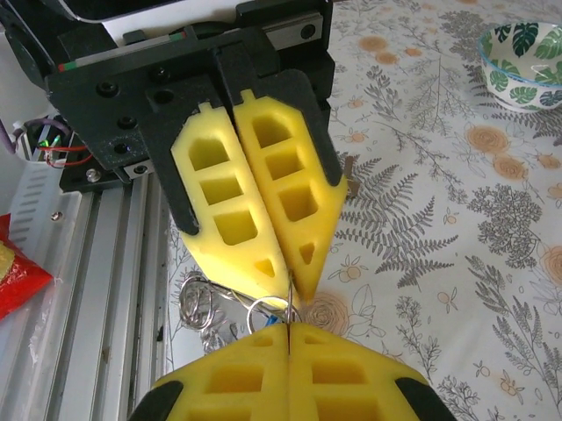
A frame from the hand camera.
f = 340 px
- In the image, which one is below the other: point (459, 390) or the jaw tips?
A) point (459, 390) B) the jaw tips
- A) point (459, 390)
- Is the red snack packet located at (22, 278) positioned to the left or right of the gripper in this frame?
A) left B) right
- A) left
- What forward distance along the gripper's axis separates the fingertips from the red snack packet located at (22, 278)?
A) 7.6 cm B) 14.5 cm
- B) 14.5 cm
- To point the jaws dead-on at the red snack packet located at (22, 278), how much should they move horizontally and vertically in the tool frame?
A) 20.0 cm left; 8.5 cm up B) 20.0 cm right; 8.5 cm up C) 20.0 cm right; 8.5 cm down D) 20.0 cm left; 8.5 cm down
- D) 20.0 cm left; 8.5 cm down
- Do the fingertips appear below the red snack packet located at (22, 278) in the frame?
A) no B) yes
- B) yes
